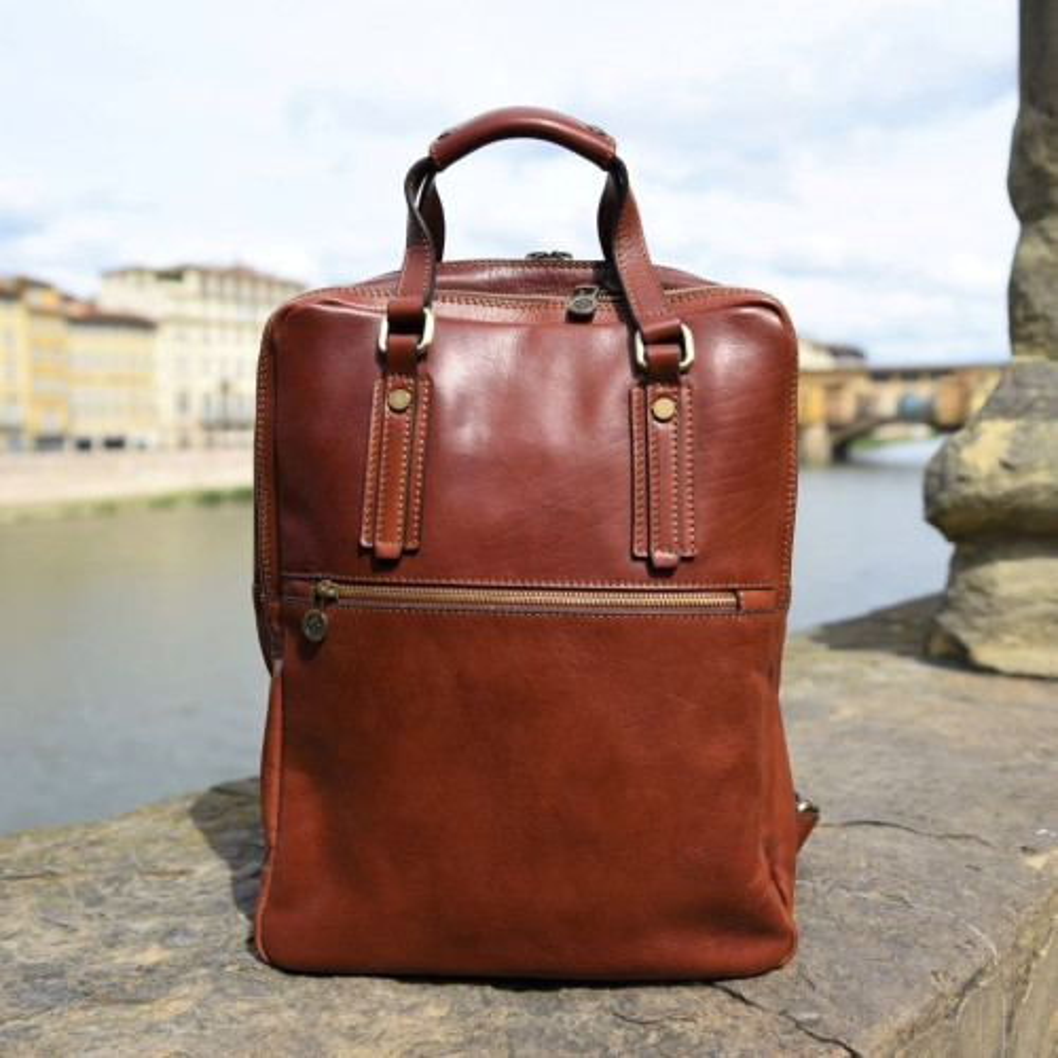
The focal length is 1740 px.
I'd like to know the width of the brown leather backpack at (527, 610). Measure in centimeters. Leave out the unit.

28.2

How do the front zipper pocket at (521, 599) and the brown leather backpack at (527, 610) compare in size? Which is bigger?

brown leather backpack

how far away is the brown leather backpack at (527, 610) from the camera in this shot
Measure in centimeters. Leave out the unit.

91.8

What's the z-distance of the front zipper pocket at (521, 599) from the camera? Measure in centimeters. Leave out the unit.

91.9

